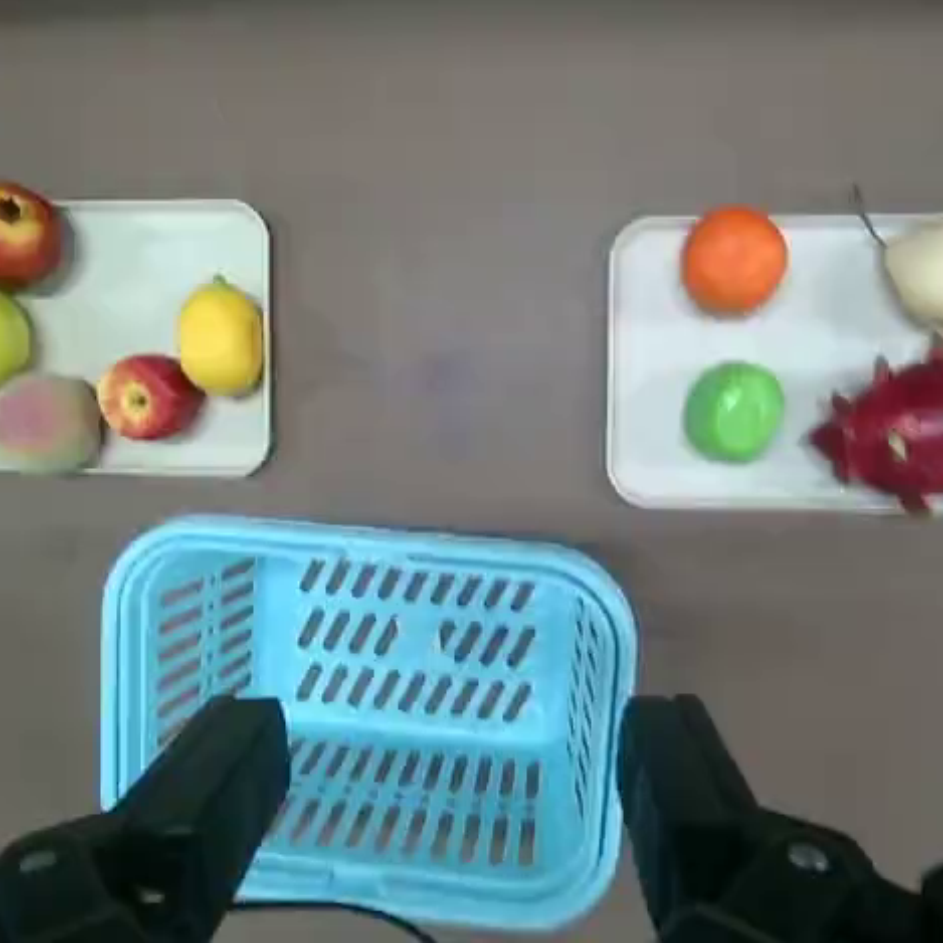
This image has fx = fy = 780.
camera depth of the yellow oval lemon at 218,328: 22.4 inches
the yellow oval lemon at 218,328 length: 3.5 inches
depth reading for the red apple at 147,395: 23.0 inches
the yellow oval lemon at 218,328 span across: 2.4 inches
